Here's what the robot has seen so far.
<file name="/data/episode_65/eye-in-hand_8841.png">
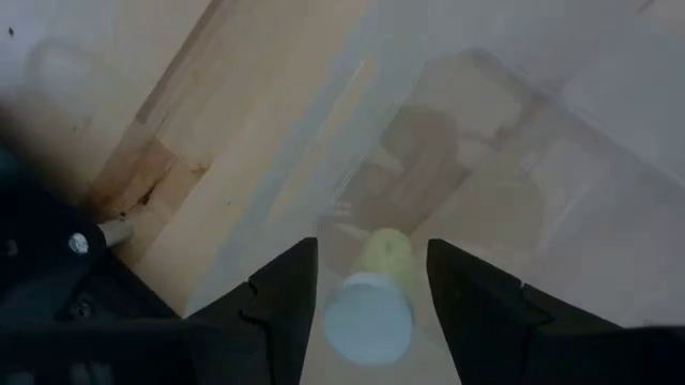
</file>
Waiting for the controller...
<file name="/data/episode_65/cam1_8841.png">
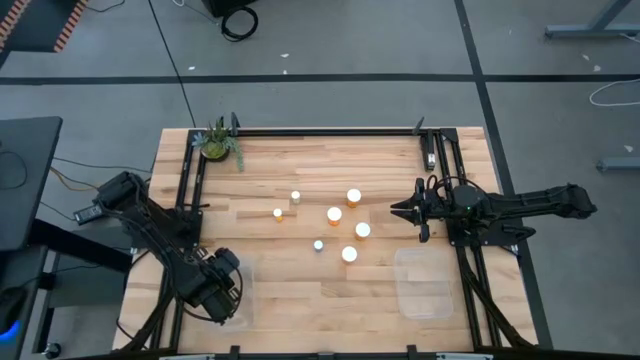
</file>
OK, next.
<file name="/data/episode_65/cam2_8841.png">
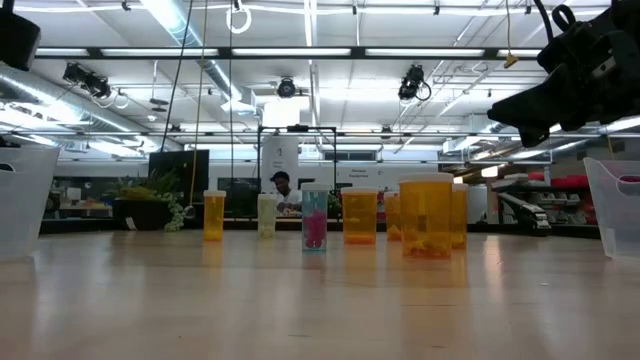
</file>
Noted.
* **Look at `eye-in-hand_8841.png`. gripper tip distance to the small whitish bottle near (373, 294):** 2 centimeters
